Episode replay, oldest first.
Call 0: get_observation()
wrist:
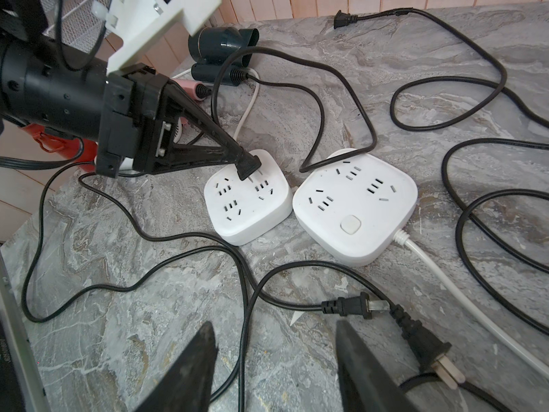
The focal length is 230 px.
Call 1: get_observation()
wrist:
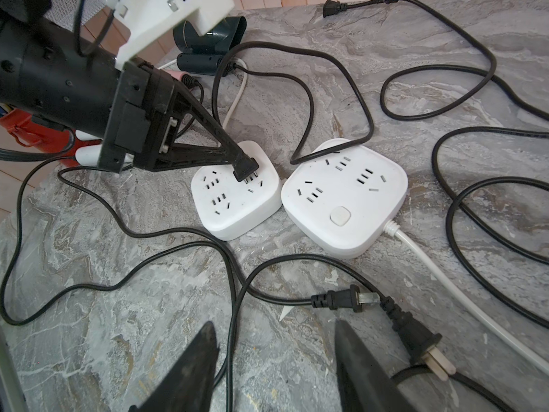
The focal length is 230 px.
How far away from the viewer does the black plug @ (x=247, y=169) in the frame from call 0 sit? ~239 mm.
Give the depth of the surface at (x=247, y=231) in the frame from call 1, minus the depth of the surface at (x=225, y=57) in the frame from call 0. -189 mm.
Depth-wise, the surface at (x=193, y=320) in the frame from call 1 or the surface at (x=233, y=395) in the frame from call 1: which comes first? The surface at (x=233, y=395) in the frame from call 1.
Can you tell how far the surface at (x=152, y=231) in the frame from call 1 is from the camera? ~310 mm.
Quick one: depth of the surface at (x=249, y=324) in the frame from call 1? ~216 mm.
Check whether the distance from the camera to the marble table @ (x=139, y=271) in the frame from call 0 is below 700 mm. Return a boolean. True
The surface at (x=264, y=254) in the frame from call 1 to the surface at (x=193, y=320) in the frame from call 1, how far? ~94 mm.
